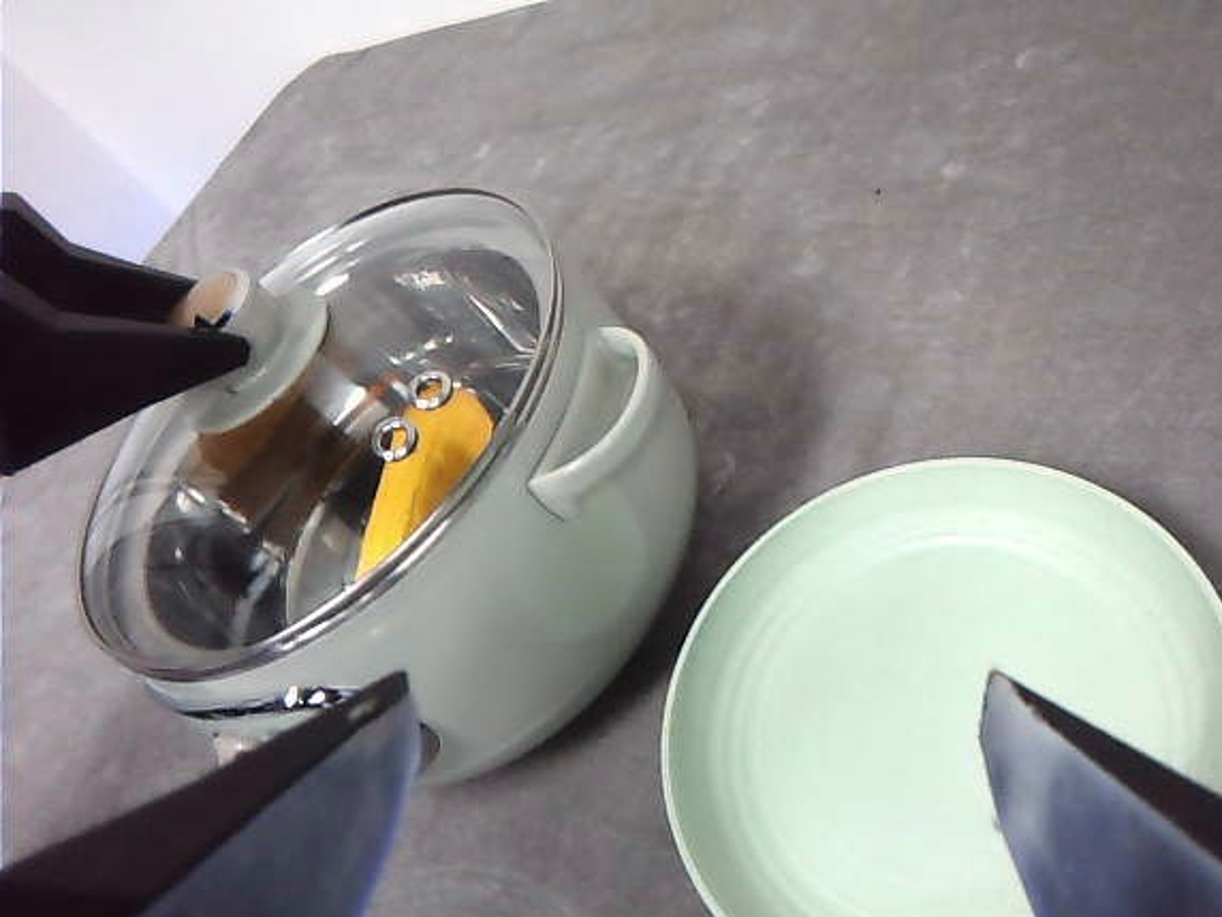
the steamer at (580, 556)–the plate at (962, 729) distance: 152 millimetres.
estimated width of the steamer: 212 millimetres.
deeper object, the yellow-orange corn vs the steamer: The yellow-orange corn.
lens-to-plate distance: 341 millimetres.
